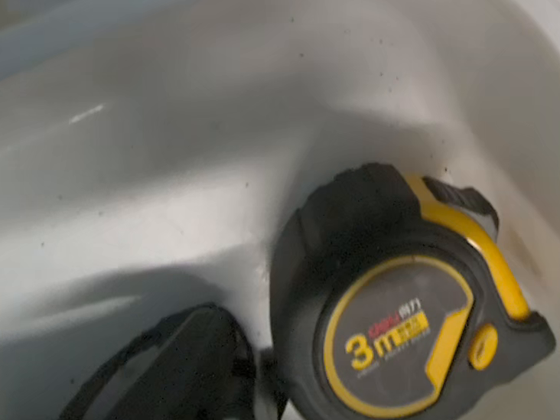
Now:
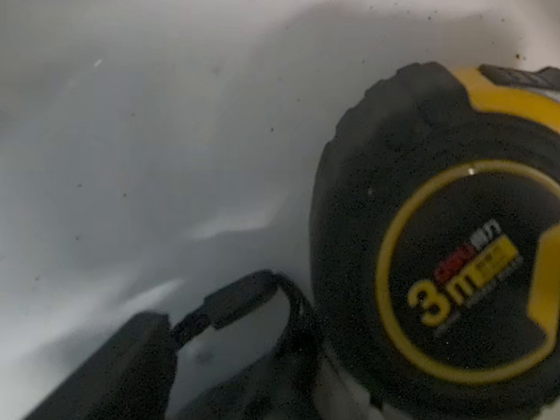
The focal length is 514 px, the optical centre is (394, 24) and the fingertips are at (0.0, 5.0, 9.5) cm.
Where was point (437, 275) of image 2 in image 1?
[369, 332]
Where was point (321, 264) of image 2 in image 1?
[284, 307]
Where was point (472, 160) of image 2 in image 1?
[413, 254]
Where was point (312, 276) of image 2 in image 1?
[270, 315]
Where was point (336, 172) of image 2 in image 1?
[314, 241]
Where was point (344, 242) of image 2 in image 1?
[308, 296]
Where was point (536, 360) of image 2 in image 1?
[422, 407]
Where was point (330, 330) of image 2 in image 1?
[283, 360]
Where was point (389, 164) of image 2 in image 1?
[356, 245]
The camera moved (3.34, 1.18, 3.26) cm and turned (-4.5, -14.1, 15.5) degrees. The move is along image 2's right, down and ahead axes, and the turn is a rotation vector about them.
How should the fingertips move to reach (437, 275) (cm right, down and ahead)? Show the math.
Same point in image 1: (369, 332)
Lens distortion: small
With the camera's turn undone = (369, 332) rotated by (4.5, 14.1, -15.5) degrees = (572, 269)
Disparity in x = 572 − 437 = 135 px
Pixels from centre = 572 − 394 = 178 px
Depth = (focal length × move right − pixels from centre × move ahead) ÷ disparity = (514 × 3.34 − 178 × 3.26) ÷ 135 = (1716.76 − 580.28) ÷ 135 = 1136.48 ÷ 135 = 8.4 cm
Right of the camera ≈ 0.7 cm
Down from the camera ≈ 3.8 cm
Offset = (right, down, depth) − fingertips = (0.7, 3.8, 8.4) − (0.0, 5.0, 9.5) = (0.7, -1.2, -1.1) cm
Would closing now pinch that exact spot? maybe
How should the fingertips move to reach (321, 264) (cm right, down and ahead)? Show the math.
Same point in image 1: (284, 307)
Lens distortion: small
With the camera's turn undone = (284, 307) rotated by (4.5, 14.1, -15.5) degrees = (483, 257)
Disparity in x = 483 − 321 = 162 px
Pixels from centre = 483 − 394 = 89 px
Depth = (focal length × move right − pixels from centre × move ahead) ÷ disparity = (514 × 3.34 − 89 × 3.26) ÷ 162 = (1716.76 − 290.14) ÷ 162 = 1426.62 ÷ 162 = 8.8 cm
Right of the camera ≈ -1.2 cm
Down from the camera ≈ 3.8 cm
Offset = (right, down, depth) − fingertips = (-1.2, 3.8, 8.8) − (0.0, 5.0, 9.5) = (-1.2, -1.2, -0.7) cm
Would closing now pinch that exact spot? maybe
